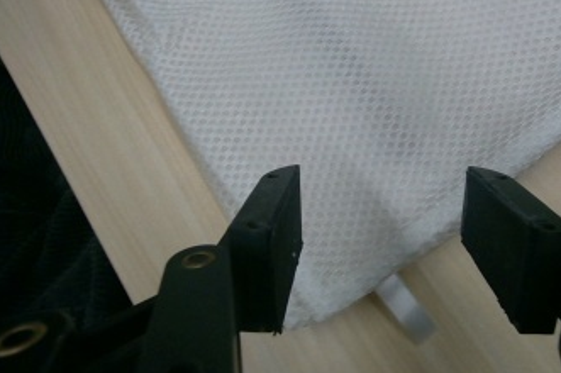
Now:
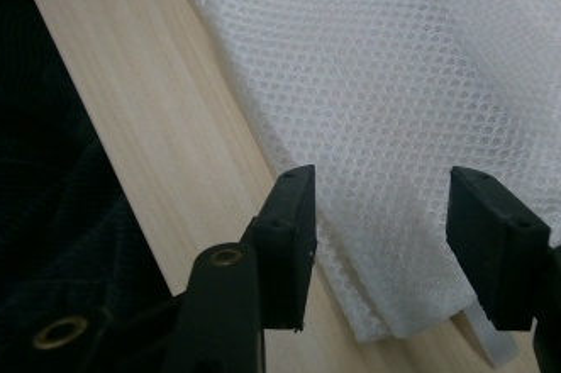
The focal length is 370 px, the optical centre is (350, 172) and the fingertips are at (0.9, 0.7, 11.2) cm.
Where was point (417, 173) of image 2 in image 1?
[336, 180]
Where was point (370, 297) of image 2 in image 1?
[298, 290]
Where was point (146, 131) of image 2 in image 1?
[107, 172]
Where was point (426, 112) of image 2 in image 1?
[339, 128]
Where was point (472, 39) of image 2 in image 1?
[371, 63]
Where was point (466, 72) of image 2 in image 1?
[369, 90]
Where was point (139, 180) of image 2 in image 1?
[104, 215]
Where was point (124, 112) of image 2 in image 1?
[88, 159]
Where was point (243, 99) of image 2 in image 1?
[186, 136]
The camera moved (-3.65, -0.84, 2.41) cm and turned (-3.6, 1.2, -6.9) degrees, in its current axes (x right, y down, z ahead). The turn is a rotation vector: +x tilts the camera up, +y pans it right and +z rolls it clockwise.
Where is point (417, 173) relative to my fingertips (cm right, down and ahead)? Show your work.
In image 1: (336, 180)
Lens distortion: small
Without the rotation = (336, 180) rotated by (3.6, -1.2, 6.9) degrees = (329, 155)
Parallax in x = 329 - 417 = -88 px
Pixels from centre = 329 - 350 = -21 px
Depth = (focal length * move right - pixels from centre * move ahead) / parallax = (370 * (-3.65) - (-21) * 2.41) / (-88) = (-1350.5 - (-50.61)) / (-88) = -1299.89 / (-88) = 14.8 cm
Right of the camera = (x - centre x) * depth / focal length = (417 - 350) * 14.8 / 370 = 2.7 cm
Down from the camera = (y - centre y) * depth / focal length = (173 - 172) * 14.8 / 370 = 0.0 cm
Offset = (right, down, depth) - fingertips = (2.7, 0.0, 14.8) - (0.9, 0.7, 11.2) = (1.8, -0.7, 3.6) cm
Would the fingertips close on that exact spot? no
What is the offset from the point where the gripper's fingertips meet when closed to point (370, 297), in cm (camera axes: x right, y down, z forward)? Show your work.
In image 1: (298, 290)
Lens distortion: small
Without the rotation = (298, 290) rotated by (3.6, -1.2, 6.9) degrees = (279, 258)
Parallax in x = 279 - 370 = -91 px
Pixels from centre = 279 - 350 = -71 px
Depth = (focal length * move right - pixels from centre * move ahead) / parallax = (370 * (-3.65) - (-71) * 2.41) / (-91) = (-1350.5 - (-171.11)) / (-91) = -1179.39 / (-91) = 13.0 cm
Right of the camera = (x - centre x) * depth / focal length = (370 - 350) * 13.0 / 370 = 0.7 cm
Down from the camera = (y - centre y) * depth / focal length = (297 - 172) * 13.0 / 370 = 4.4 cm
Offset = (right, down, depth) - fingertips = (0.7, 4.4, 13.0) - (0.9, 0.7, 11.2) = (-0.2, 3.7, 1.8) cm
Would the fingertips close on that exact spot? no
